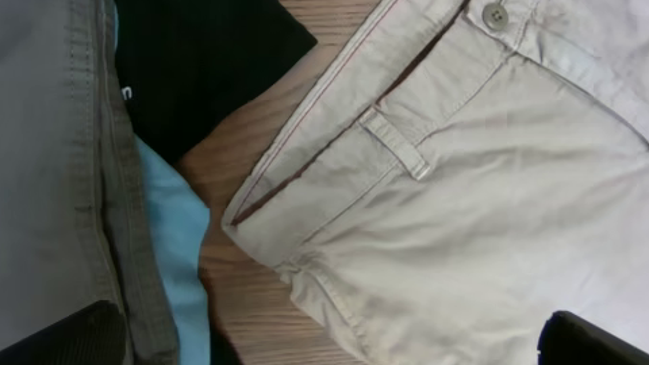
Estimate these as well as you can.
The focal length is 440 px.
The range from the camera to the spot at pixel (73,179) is 0.220 m.
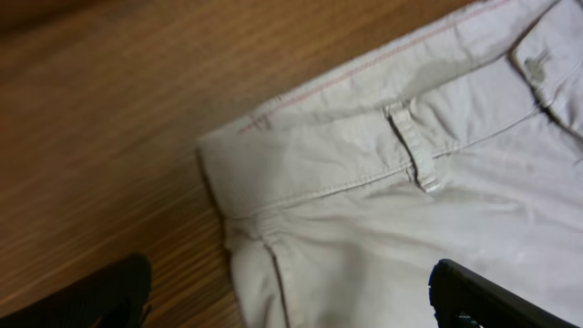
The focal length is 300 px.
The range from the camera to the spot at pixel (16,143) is 0.151 m.
